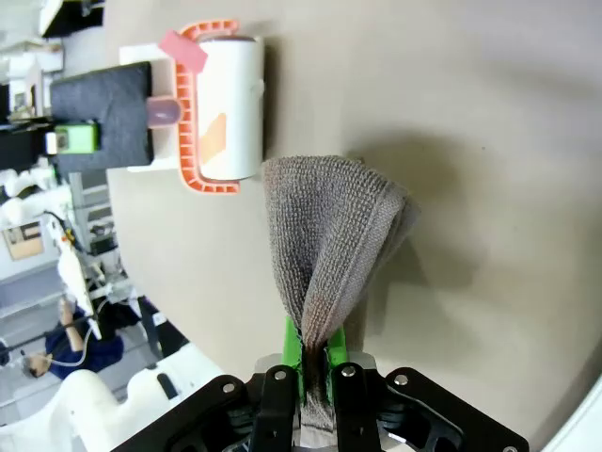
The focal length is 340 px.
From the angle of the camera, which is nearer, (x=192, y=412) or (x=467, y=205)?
(x=192, y=412)

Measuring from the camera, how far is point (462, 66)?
156 mm

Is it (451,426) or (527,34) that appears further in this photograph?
(527,34)

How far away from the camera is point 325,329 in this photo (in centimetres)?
12.2

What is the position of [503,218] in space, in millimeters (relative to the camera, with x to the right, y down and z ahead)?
(117, -10, 166)

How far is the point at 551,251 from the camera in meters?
0.147

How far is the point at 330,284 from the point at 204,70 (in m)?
0.171

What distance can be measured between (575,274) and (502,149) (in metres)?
0.079

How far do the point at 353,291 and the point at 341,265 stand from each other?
0.43 inches

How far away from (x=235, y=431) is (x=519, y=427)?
0.219 metres

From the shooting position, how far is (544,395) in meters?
0.164

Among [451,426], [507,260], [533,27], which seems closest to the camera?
[451,426]

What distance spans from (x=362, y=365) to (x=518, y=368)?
0.484 feet

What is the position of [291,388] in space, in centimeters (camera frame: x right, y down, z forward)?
(-0.1, 4.4, 9.2)

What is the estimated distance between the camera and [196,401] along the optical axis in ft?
0.283

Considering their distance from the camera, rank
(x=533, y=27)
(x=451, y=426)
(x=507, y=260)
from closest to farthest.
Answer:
1. (x=451, y=426)
2. (x=533, y=27)
3. (x=507, y=260)

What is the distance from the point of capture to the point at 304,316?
12.6 centimetres

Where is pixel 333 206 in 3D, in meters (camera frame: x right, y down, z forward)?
(0.015, -0.011, 0.130)

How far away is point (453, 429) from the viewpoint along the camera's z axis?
0.070 metres

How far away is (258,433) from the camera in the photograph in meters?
0.076

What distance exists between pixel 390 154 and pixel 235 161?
0.108 m

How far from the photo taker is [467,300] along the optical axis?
0.653ft

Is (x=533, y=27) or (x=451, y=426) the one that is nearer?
(x=451, y=426)
